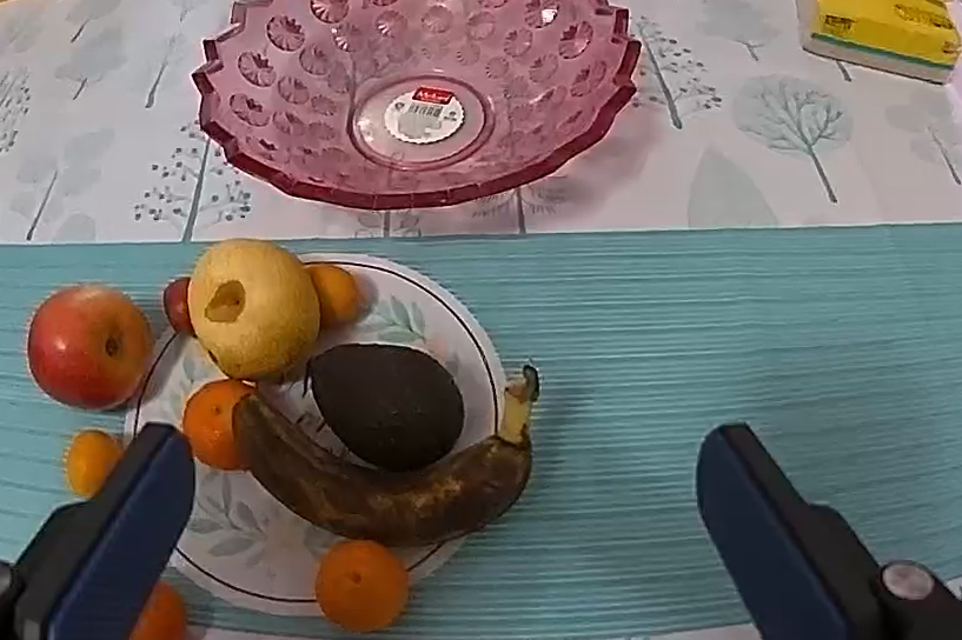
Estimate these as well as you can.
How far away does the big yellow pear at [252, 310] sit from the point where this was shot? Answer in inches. about 13.1 in
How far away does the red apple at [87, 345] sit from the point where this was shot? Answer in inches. about 12.9 in
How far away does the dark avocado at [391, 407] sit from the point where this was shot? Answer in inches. about 12.2 in
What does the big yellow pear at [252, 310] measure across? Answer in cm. about 7.4 cm
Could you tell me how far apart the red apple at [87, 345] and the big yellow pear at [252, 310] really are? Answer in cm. about 9.0 cm
